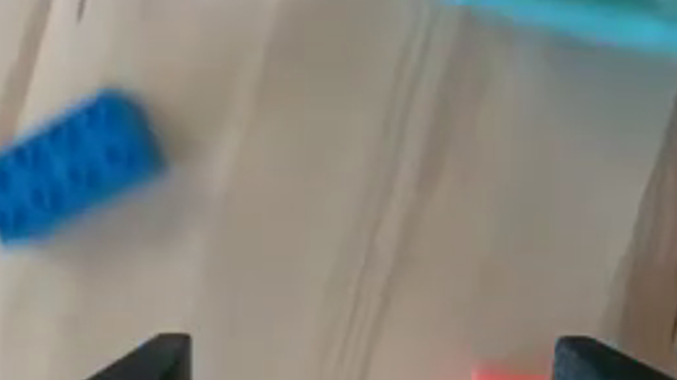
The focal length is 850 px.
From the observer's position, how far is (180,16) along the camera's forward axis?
0.998 ft

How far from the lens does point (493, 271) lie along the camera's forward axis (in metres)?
0.275

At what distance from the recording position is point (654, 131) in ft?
0.874

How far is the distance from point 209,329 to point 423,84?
11.2 cm

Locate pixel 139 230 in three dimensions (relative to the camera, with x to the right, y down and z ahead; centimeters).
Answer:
(-7.2, 1.5, 30.3)

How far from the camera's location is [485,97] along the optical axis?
279mm

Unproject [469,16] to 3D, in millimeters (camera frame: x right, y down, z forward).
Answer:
(43, -57, 281)

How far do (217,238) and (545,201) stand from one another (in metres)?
0.112

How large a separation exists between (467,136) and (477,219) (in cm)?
2.8

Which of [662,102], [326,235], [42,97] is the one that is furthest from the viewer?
[42,97]

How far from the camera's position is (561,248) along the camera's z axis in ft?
0.889

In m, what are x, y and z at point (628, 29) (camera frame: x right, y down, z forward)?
(0.075, -0.041, 0.223)

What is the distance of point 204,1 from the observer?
0.303 meters

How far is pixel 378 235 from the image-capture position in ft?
0.932

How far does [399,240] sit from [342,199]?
0.95 inches

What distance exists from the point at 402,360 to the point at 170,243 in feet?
0.302

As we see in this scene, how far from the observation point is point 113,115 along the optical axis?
290mm

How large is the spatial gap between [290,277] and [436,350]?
2.18 inches

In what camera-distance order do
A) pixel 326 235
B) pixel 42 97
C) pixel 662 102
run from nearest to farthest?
pixel 662 102
pixel 326 235
pixel 42 97

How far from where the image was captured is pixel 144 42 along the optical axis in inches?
12.09

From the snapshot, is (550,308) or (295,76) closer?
(550,308)

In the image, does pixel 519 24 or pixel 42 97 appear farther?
pixel 42 97
